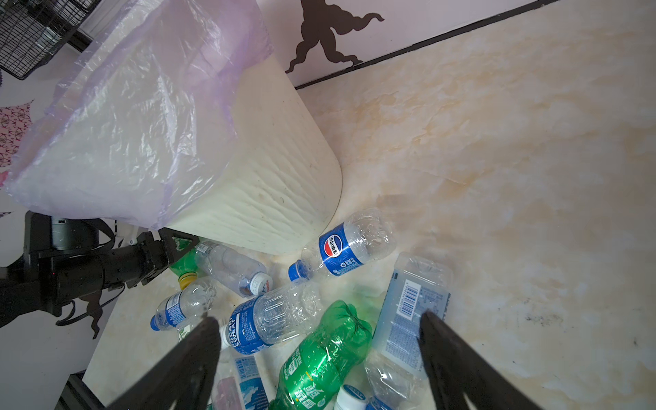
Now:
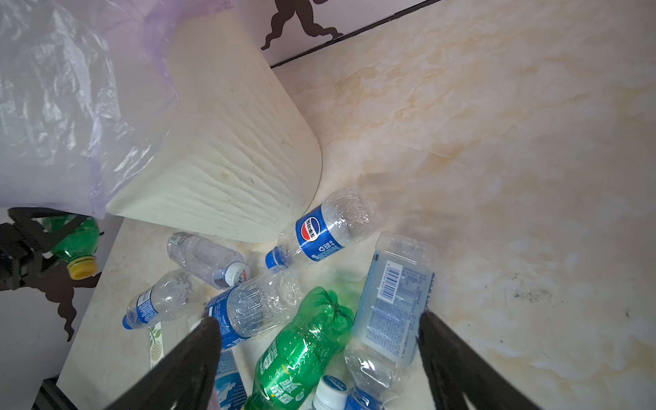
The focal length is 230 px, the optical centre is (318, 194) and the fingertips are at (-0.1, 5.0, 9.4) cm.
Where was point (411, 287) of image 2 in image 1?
[428, 305]
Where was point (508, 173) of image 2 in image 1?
[520, 201]
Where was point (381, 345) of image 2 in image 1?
[400, 358]
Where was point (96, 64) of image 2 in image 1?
[183, 114]
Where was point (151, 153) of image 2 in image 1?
[212, 181]
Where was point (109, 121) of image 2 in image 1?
[187, 157]
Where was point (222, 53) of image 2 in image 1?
[267, 93]
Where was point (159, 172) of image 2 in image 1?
[210, 193]
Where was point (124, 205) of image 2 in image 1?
[177, 220]
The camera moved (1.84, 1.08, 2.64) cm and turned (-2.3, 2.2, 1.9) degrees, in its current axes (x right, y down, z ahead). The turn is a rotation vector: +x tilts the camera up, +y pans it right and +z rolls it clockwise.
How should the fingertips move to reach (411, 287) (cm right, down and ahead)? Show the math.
Same point in image 1: (428, 305)
Lens distortion: small
Corrected for the turn = (428, 305) rotated by (2.3, -2.2, -1.9) degrees = (419, 289)
Shift in x = 419 - 411 = 8 px, too small to triangulate
Depth ≈ 20.1 cm
Right of the camera ≈ 8.1 cm
Down from the camera ≈ 7.6 cm
From the fingertips = (right, down, depth) - fingertips = (8.1, 7.6, 20.1) - (-0.1, 5.0, 9.4) = (8.2, 2.6, 10.7) cm
Between the fingers? no
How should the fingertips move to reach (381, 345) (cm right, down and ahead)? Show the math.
Same point in image 1: (400, 358)
Lens distortion: small
Corrected for the turn = (400, 358) rotated by (2.3, -2.2, -1.9) degrees = (393, 340)
Shift in x = 393 - 381 = 12 px
Pixels from centre = 393 - 318 = 75 px
Depth = (focal length * move right - pixels from centre * move ahead) / shift = (230 * 1.84 - 75 * 2.64) / 12 = (423.2 - 198) / 12 = 225.2 / 12 = 18.8 cm
Right of the camera ≈ 5.2 cm
Down from the camera ≈ 11.5 cm
From the fingertips = (right, down, depth) - fingertips = (5.2, 11.5, 18.8) - (-0.1, 5.0, 9.4) = (5.3, 6.5, 9.4) cm
Between the fingers? no
